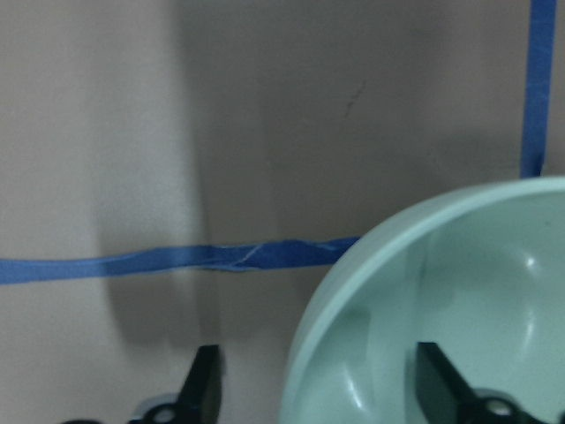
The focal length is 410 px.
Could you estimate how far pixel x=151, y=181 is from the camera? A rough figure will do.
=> Its depth is about 14 cm.
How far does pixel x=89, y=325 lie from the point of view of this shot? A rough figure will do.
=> About 15 cm.
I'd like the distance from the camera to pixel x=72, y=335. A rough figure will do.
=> It's about 15 cm away.
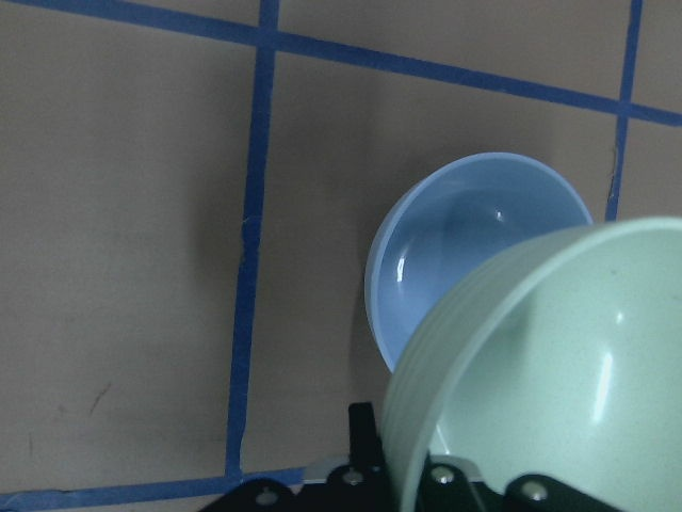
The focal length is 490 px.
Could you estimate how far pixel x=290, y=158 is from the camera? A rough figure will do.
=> Its depth is about 26 cm.
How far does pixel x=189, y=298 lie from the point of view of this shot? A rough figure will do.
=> About 26 cm.
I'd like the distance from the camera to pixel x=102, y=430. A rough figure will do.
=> It's about 25 cm away.
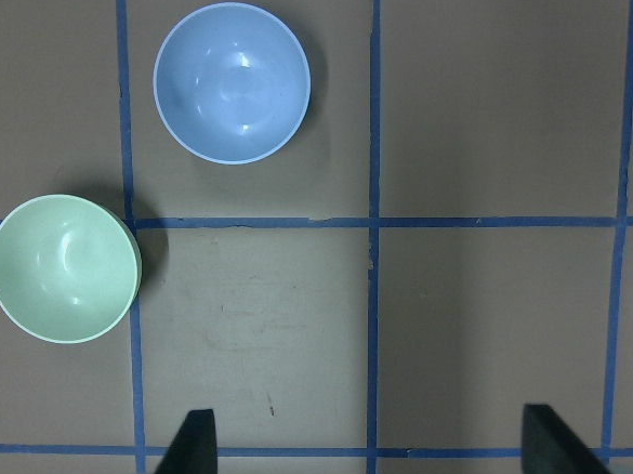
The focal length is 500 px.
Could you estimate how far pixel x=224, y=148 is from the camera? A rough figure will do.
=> Its depth is about 46 cm.
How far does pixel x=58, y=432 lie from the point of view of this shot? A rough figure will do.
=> About 53 cm.
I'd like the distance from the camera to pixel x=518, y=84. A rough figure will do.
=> It's about 47 cm away.
